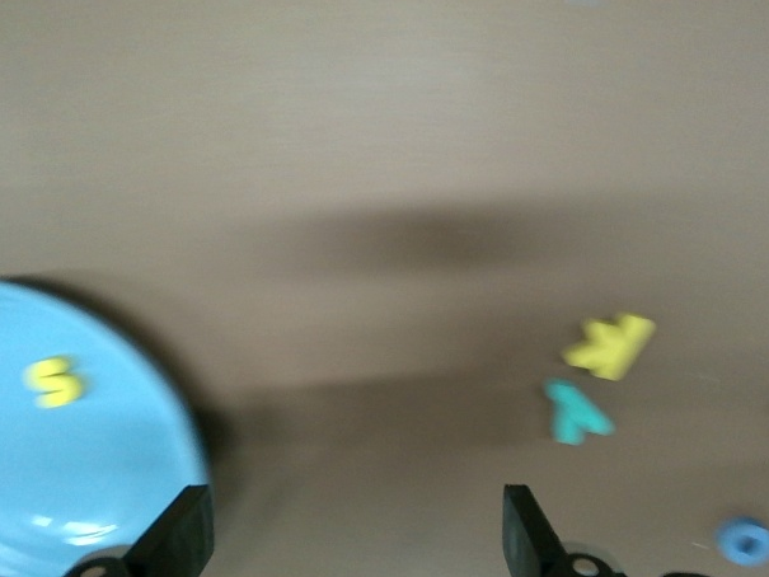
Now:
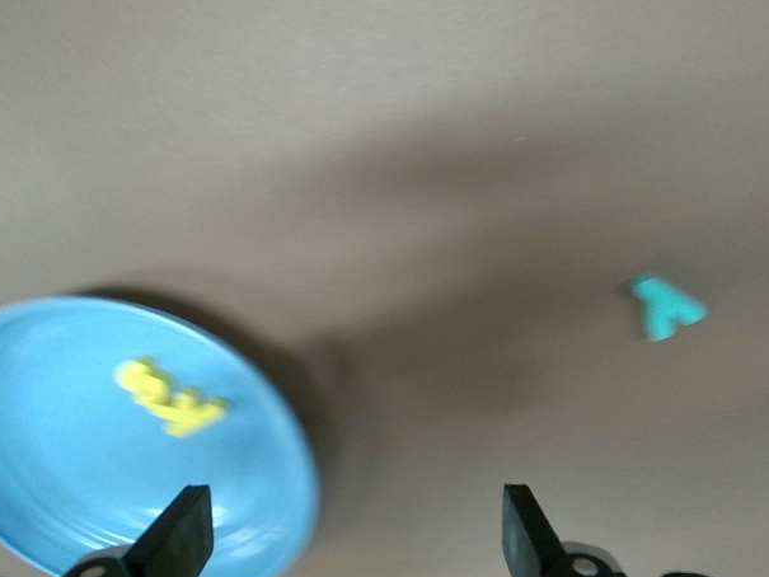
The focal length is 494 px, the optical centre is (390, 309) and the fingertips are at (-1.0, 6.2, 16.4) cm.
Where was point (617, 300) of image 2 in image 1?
[531, 396]
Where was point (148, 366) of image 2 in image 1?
[55, 368]
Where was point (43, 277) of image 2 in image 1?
out of view
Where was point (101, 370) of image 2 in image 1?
[3, 362]
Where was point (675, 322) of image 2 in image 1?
[582, 429]
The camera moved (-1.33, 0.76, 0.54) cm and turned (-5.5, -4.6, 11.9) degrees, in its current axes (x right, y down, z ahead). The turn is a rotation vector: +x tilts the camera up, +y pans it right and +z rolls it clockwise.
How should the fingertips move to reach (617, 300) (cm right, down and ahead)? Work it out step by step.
Same point in image 1: (531, 396)
Lens distortion: small
Corrected for the turn = (531, 396) rotated by (5.5, 4.6, -11.9) degrees = (584, 314)
Parallax in x = 584 - 617 = -33 px
Pixels from centre = 584 - 390 = 194 px
Depth = (focal length * move right - pixels from centre * move ahead) / parallax = (494 * (-1.33) - 194 * 0.54) / (-33) = (-657.02 - 104.76) / (-33) = -761.78 / (-33) = 23.1 cm
Right of the camera = (x - centre x) * depth / focal length = (617 - 390) * 23.1 / 494 = 10.6 cm
Down from the camera = (y - centre y) * depth / focal length = (300 - 309) * 23.1 / 494 = -0.4 cm
From the fingertips = (right, down, depth) - fingertips = (10.6, -0.4, 23.1) - (-1.0, 6.2, 16.4) = (11.6, -6.6, 6.7) cm
Is that point where the fingertips would close? no
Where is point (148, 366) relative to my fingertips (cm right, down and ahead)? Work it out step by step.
Same point in image 1: (55, 368)
Lens distortion: small
Corrected for the turn = (55, 368) rotated by (5.5, 4.6, -11.9) degrees = (127, 379)
Parallax in x = 127 - 148 = -21 px
Pixels from centre = 127 - 390 = -263 px
Depth = (focal length * move right - pixels from centre * move ahead) / parallax = (494 * (-1.33) - (-263) * 0.54) / (-21) = (-657.02 - (-142.02)) / (-21) = -515 / (-21) = 24.5 cm
Right of the camera = (x - centre x) * depth / focal length = (148 - 390) * 24.5 / 494 = -12.0 cm
Down from the camera = (y - centre y) * depth / focal length = (366 - 309) * 24.5 / 494 = 2.8 cm
From the fingertips = (right, down, depth) - fingertips = (-12.0, 2.8, 24.5) - (-1.0, 6.2, 16.4) = (-11.0, -3.4, 8.1) cm
Is that point where the fingertips would close? no
